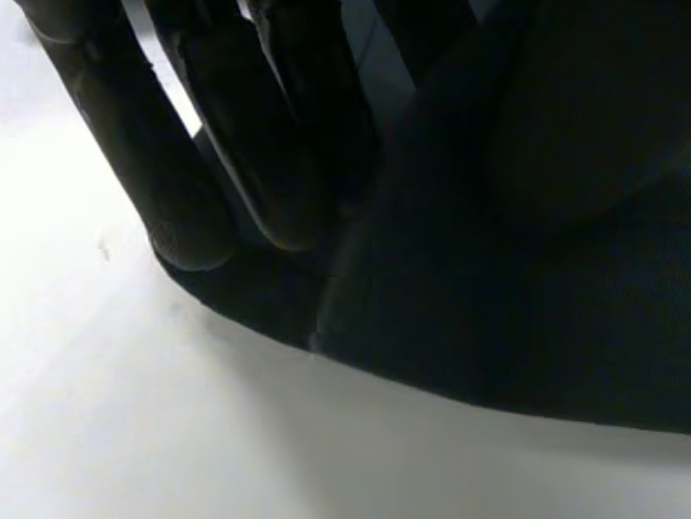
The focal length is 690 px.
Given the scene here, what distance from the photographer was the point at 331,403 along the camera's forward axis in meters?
0.165

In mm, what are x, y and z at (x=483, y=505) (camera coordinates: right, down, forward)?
(28, 50, 137)

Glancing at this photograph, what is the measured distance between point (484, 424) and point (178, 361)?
9.1 cm

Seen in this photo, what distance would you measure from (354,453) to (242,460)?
0.030m

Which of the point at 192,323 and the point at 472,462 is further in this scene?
the point at 192,323

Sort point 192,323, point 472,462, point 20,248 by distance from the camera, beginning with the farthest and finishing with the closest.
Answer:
point 20,248 > point 192,323 > point 472,462

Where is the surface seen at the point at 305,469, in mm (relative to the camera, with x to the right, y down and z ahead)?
(-9, 48, 158)

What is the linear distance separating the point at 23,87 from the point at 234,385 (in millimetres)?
245

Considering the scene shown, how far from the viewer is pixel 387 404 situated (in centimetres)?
15.8

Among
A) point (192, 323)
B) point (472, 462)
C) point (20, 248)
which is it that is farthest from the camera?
point (20, 248)

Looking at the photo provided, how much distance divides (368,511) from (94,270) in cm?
13.7

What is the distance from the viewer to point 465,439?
0.146m

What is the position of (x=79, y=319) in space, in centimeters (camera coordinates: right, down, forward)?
(-8.6, 2.0, 22.5)

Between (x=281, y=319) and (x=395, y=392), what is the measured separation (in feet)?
0.127

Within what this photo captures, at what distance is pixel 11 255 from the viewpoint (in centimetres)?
26.3

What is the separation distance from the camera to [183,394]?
0.187 m

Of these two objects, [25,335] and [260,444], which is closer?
[260,444]

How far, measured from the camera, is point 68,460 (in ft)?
0.627

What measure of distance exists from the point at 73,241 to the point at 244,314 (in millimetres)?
97

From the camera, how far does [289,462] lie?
0.161 m

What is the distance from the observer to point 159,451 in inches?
7.07

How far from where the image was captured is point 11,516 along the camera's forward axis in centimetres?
18.8
